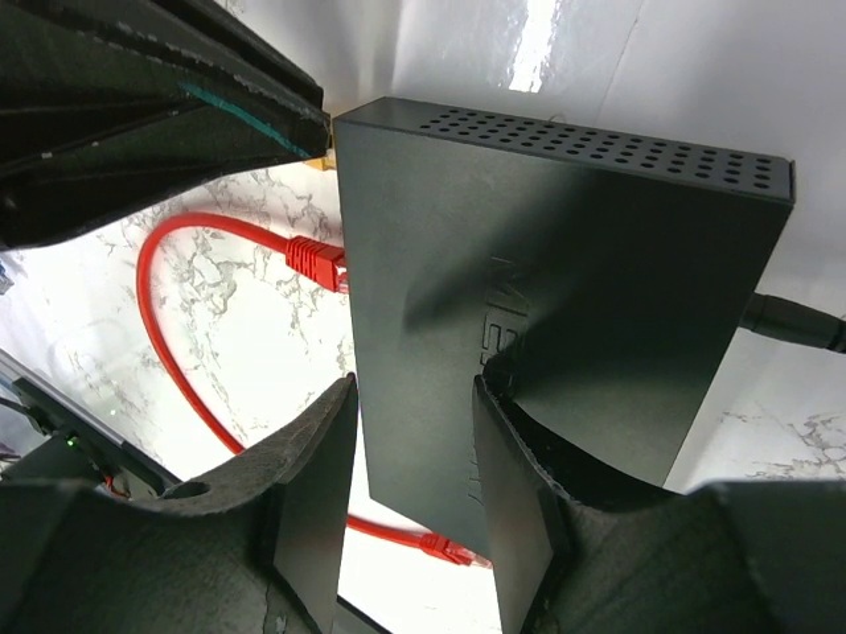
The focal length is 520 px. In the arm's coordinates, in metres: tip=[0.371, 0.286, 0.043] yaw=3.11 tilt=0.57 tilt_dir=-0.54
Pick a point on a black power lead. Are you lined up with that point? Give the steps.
Black power lead: at (773, 317)
Going straight down, the gripper lands at: (431, 369)
Offset right in the picture: about 0.080 m
Offset up in the picture: about 0.034 m
Picture right, in the arm's axes = (cos(yaw), sin(yaw)) = (cos(3.11), sin(3.11)) = (-1.000, 0.032)
Picture up, in the arm's axes = (-sin(yaw), cos(yaw)) = (-0.032, -1.000)
Move = offset right * picture right + offset up * picture up = 0.080 * (-1.000, 0.032) + 0.034 * (-0.032, -1.000) = (-0.081, -0.031) m
Goal = tip + move = (0.371, 0.286) + (-0.081, -0.031) = (0.290, 0.255) m
Distance to move = sqrt((-0.081)^2 + (-0.031)^2) = 0.087 m
Lined up (within 0.02 m)? 0.087 >= 0.02, so no
